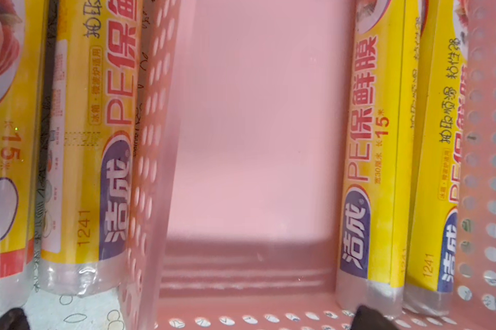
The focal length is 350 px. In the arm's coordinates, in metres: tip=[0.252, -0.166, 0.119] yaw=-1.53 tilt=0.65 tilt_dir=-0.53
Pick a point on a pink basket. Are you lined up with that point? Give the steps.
Pink basket: at (238, 324)
Going straight down, the gripper lands at: (169, 285)
Offset right in the picture ≈ 0.054 m
Offset up in the picture ≈ -0.043 m
Picture right, in the arm's axes = (cos(yaw), sin(yaw)) = (cos(-1.53), sin(-1.53)) = (0.041, -0.999)
Picture up, in the arm's axes = (-sin(yaw), cos(yaw)) = (0.999, 0.041)
Move = offset right · picture right + offset up · picture up = 0.054 · (0.041, -0.999) + (-0.043) · (0.999, 0.041) = (-0.041, -0.056) m
Goal = tip + move = (0.252, -0.166) + (-0.041, -0.056) = (0.211, -0.222) m
Distance to move = √((-0.041)² + (-0.056)²) = 0.069 m
Lined up (within 0.02 m)? 0.069 ≥ 0.02, so no
